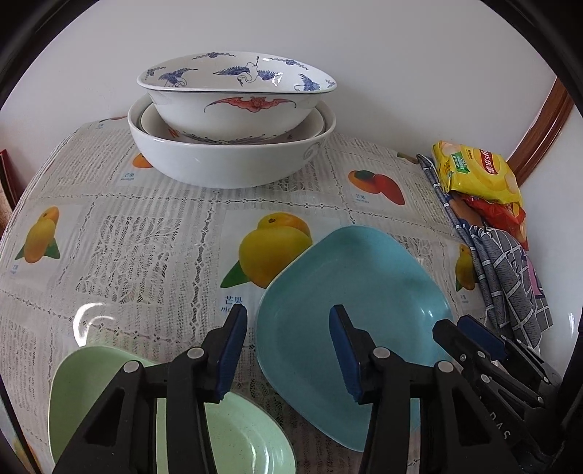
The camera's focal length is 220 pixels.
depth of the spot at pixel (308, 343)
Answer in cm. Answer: 13.7 cm
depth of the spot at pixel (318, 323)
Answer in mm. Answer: 145 mm
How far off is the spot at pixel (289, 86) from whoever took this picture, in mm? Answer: 202 mm
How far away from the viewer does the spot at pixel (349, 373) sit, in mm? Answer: 76 mm
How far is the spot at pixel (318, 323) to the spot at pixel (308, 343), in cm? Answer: 1.5 cm
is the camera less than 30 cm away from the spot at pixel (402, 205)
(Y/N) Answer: Y
